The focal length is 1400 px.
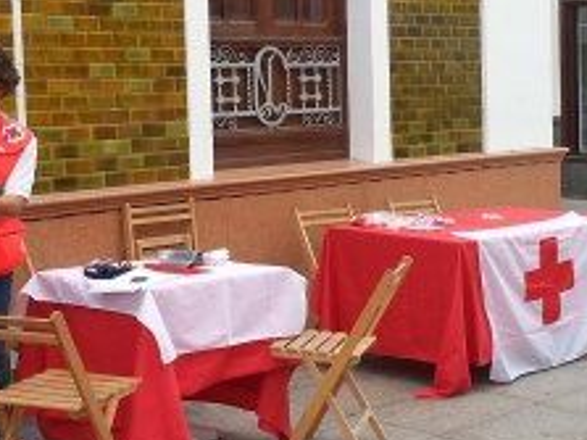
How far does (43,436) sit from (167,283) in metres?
0.83

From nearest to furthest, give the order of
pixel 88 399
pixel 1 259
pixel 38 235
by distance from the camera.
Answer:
pixel 88 399 < pixel 1 259 < pixel 38 235

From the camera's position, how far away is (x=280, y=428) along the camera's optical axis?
5926mm

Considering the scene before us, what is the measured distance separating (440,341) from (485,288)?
0.36 metres

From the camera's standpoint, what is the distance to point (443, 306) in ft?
23.3

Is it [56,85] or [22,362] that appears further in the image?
[56,85]

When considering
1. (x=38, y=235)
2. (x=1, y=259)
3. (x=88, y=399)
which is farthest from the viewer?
(x=38, y=235)

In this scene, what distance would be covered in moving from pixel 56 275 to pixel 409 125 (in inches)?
154

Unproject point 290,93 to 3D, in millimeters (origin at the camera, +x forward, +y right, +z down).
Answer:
(8855, -14, -796)

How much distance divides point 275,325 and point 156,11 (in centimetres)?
245

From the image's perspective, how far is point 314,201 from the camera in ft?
27.7

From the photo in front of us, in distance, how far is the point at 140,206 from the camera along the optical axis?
7.51 meters

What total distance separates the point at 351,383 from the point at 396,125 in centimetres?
335

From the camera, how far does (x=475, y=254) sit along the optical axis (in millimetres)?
7052

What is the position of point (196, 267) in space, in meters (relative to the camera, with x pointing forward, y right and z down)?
(6.00, -0.41, 0.20)

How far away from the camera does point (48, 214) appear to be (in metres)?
7.09

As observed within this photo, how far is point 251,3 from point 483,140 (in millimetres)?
2143

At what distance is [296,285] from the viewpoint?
5.96 m

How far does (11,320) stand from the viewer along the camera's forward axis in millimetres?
4928

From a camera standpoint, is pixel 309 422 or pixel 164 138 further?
pixel 164 138

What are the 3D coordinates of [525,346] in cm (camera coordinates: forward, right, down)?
(738, 123, 67)

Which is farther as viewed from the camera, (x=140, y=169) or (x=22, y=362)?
(x=140, y=169)

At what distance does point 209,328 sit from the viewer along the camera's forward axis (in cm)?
562
